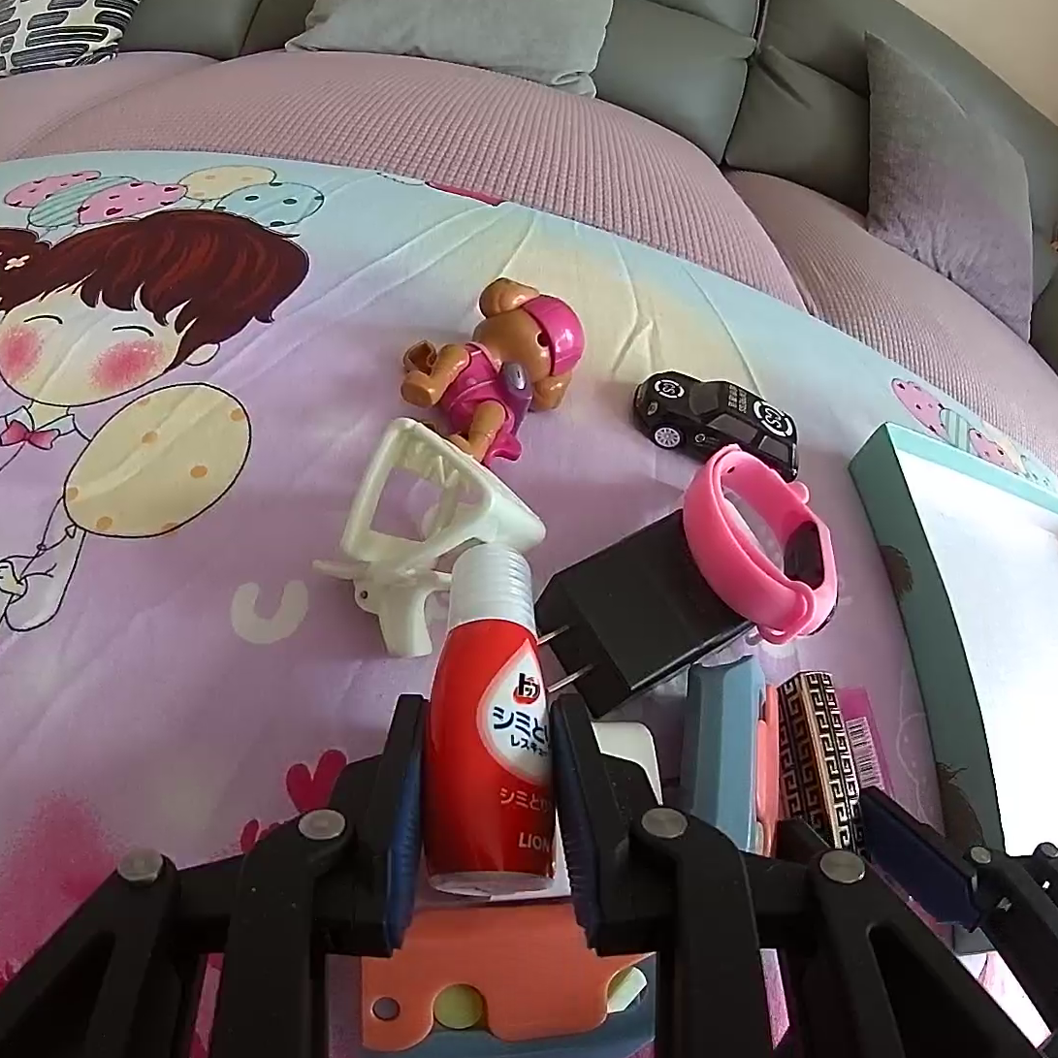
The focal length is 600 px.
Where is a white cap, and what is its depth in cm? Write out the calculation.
Position in the image: (494, 587)
Edges: (450, 587), (531, 589)
Span in pixels = √((531 − 450)² + (589 − 587)²) = 81 px
True span ≈ 1.8 cm
Depth = focal length × true span ÷ span in pixels = 600 × 1.8 ÷ 81 = 13.3 cm
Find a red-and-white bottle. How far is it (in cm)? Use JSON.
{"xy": [488, 815], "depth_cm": 9.4}
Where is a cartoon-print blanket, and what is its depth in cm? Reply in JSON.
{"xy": [47, 464], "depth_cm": 15.7}
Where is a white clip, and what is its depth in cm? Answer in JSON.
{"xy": [397, 573], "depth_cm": 13.1}
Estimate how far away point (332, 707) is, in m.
0.141
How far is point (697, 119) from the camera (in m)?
0.670
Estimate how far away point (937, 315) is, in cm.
45.9
